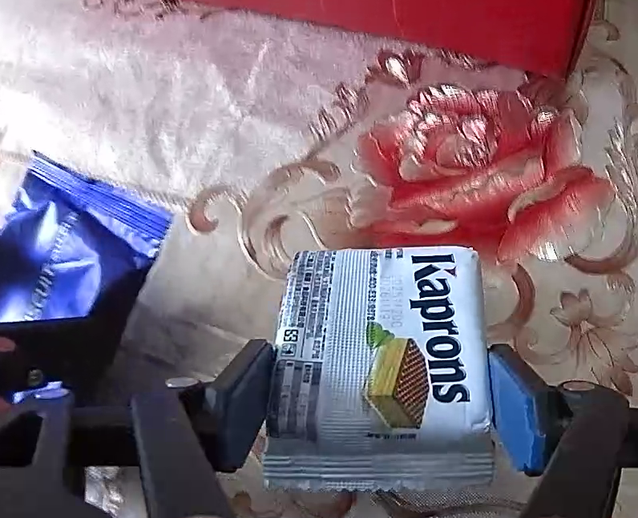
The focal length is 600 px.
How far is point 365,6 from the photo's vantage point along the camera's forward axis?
24.4cm

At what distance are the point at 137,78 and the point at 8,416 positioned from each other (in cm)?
22.1

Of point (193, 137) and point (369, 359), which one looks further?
point (193, 137)

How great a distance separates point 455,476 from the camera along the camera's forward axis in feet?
0.419

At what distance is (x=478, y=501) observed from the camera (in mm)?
170

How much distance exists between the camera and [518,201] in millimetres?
213

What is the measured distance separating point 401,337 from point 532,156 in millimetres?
117

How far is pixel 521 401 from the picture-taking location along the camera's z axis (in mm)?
107

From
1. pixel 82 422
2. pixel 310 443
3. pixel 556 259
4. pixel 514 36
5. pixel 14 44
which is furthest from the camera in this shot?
pixel 14 44

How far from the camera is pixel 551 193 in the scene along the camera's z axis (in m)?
0.212

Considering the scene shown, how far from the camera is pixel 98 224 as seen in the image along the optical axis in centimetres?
18.3

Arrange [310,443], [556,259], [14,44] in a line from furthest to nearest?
[14,44]
[556,259]
[310,443]

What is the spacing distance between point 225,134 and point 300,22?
2.86 inches

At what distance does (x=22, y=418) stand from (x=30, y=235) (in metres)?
0.124

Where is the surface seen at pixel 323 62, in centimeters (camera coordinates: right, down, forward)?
(0.1, -8.7, 25.7)

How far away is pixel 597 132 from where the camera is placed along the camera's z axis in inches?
8.69

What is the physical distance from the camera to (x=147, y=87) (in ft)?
0.872

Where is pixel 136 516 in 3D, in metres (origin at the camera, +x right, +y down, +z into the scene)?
(-0.062, 0.086, 0.180)

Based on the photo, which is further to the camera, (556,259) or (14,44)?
(14,44)

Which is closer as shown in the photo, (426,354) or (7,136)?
(426,354)

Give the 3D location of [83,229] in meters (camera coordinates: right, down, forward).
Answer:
(-0.077, -0.009, 0.183)

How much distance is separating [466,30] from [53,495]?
0.231 m

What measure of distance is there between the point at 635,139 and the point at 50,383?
228 mm
